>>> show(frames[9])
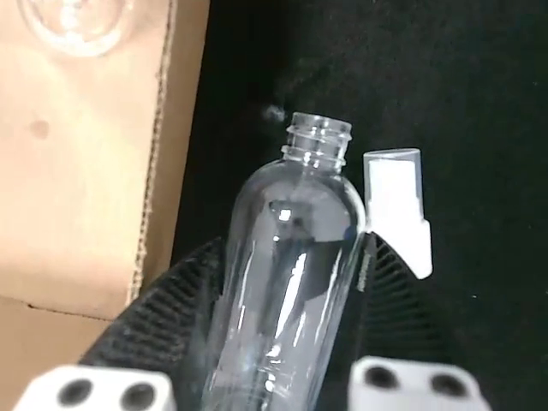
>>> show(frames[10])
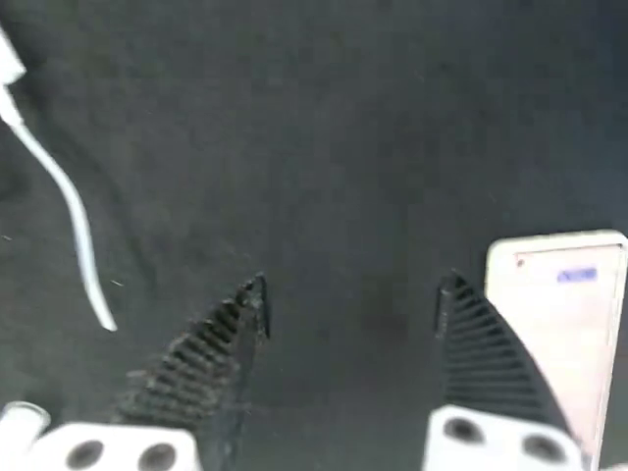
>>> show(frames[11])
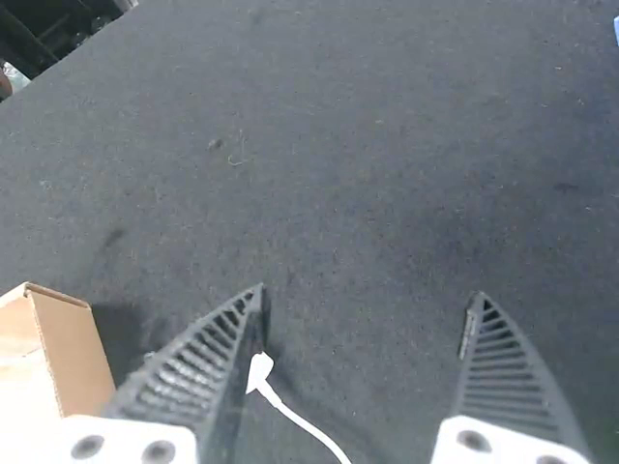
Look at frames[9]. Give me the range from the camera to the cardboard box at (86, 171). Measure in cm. roughly 13.5 cm
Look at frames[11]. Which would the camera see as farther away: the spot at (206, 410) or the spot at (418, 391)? the spot at (418, 391)
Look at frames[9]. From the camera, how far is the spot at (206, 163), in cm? roughly 13.4 cm
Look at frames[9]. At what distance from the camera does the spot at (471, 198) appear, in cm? roughly 13.3 cm
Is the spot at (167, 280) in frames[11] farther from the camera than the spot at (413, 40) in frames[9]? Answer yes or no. yes
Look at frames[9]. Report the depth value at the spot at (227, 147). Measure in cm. roughly 13.2 cm
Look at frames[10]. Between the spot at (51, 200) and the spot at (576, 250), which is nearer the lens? the spot at (51, 200)
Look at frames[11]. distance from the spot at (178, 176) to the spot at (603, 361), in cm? roughly 23.6 cm
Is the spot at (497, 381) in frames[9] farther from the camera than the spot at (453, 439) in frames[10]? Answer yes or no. yes
